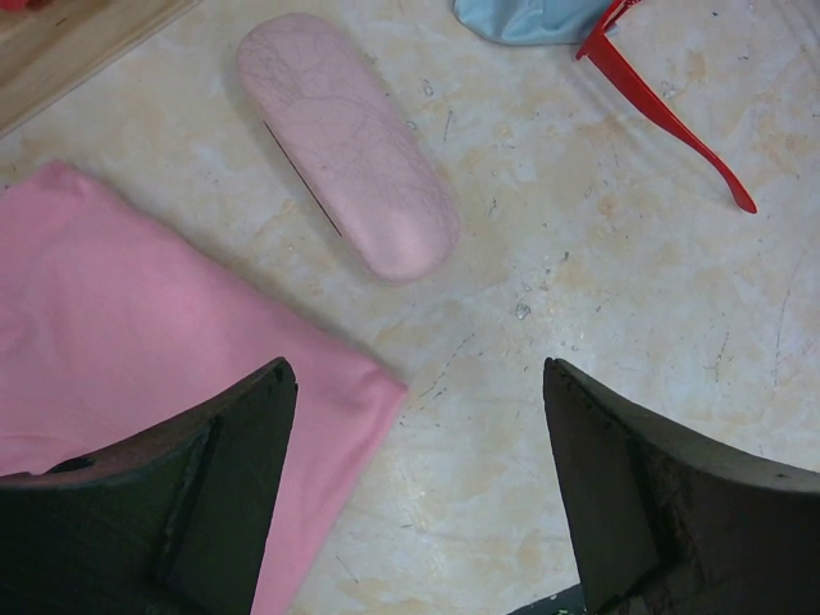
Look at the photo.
For the fingertips to be even with the pink case located at [337, 127], the arm must advance 6 inches.
The pink cloth located at [126, 329] is located 7 inches from the end effector's fingertips.
The small light blue cloth located at [510, 22] is located 10 inches from the end effector's fingertips.
